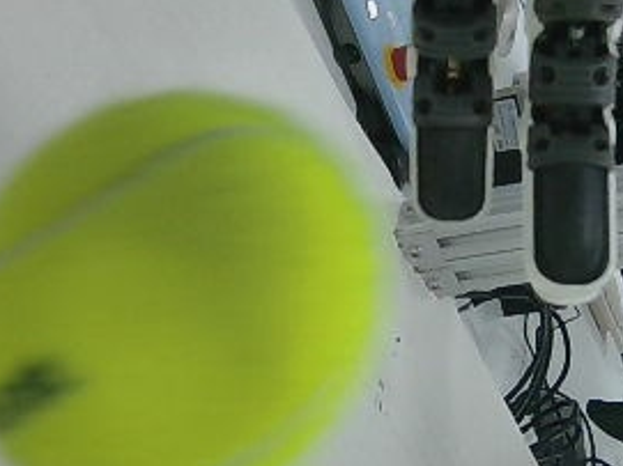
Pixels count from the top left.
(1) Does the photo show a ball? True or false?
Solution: True.
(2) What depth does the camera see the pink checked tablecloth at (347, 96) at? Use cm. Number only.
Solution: No pink checked tablecloth in view.
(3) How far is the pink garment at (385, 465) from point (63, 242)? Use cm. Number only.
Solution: Not in the image.
